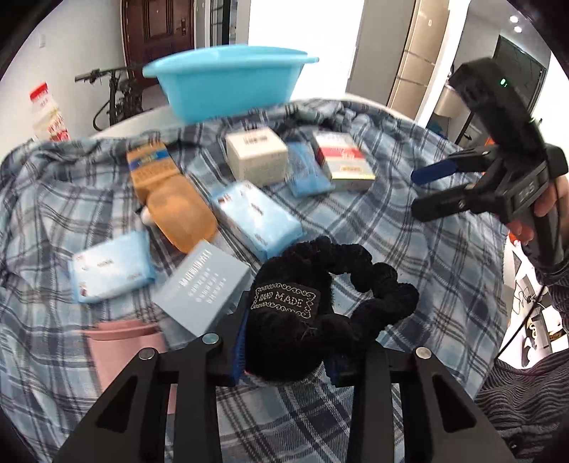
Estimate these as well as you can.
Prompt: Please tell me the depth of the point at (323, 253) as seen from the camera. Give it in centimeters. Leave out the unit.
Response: 10.1

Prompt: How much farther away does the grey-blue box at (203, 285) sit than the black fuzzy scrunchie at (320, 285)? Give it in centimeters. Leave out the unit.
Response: 4.4

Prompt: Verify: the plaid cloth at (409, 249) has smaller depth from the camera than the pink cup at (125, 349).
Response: no

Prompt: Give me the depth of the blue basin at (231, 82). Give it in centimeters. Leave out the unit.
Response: 22.2

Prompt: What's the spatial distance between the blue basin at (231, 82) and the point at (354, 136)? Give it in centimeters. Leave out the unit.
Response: 18.2

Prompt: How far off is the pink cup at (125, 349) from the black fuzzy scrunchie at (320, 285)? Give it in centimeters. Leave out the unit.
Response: 12.0

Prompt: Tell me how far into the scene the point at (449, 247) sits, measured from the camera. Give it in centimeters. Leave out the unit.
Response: 20.6

